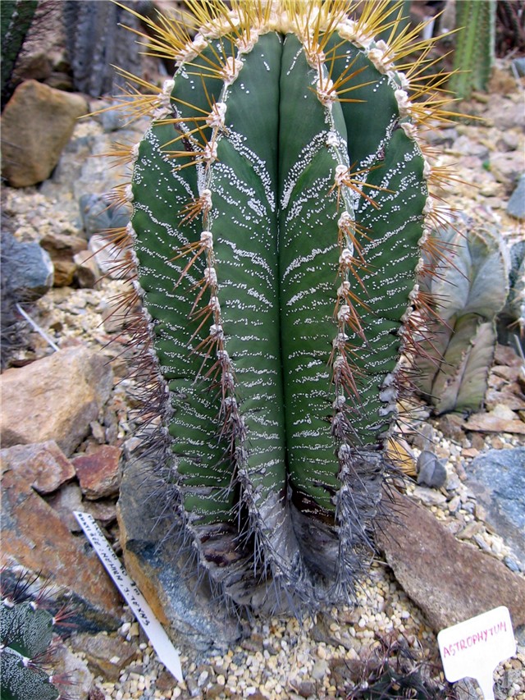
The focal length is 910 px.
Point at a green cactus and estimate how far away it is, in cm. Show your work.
Position in the image: (463, 316)
Opposite edges: (448, 411), (474, 226)
Apparent span = √((474 - 448)² + (411 - 226)²) = 187 px
True span ≈ 15.3 cm
Depth = focal length × true span / apparent span = 910 × 15.3 / 187 = 74.5 cm
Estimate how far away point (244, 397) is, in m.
0.52
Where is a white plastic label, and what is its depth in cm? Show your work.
Position in the image: (132, 596)
Opposite edges: (78, 510), (181, 679)
Apparent span = √((181 - 78)² + (679 - 510)²) = 198 px
True span ≈ 13.1 cm
Depth = focal length × true span / apparent span = 910 × 13.1 / 198 = 60.2 cm
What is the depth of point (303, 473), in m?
0.55
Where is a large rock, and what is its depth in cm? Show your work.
Position in the image: (168, 569)
Opposite edges: (124, 470), (211, 652)
Apparent span = √((211 - 124)² + (652 - 470)²) = 202 px
True span ≈ 13.3 cm
Depth = focal length × true span / apparent span = 910 × 13.3 / 202 = 59.9 cm
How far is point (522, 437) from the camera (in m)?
0.76
